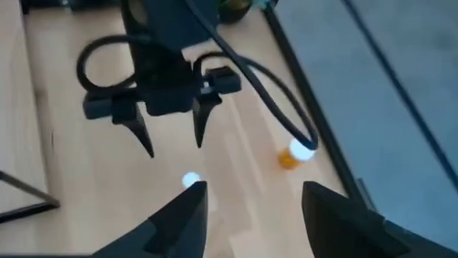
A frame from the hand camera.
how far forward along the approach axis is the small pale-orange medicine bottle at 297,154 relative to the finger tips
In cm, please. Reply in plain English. 36.7 cm along the approach axis.
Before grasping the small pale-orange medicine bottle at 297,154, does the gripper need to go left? No
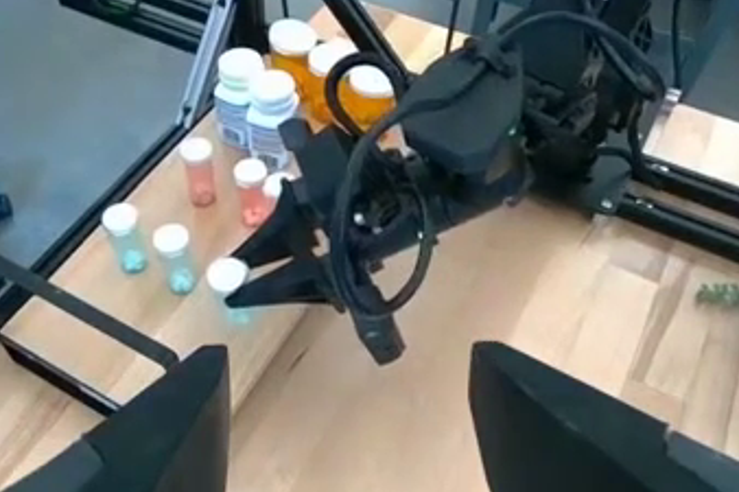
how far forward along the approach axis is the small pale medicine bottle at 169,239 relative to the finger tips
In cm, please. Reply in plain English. 40.8 cm along the approach axis.
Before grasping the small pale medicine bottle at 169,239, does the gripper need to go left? Yes
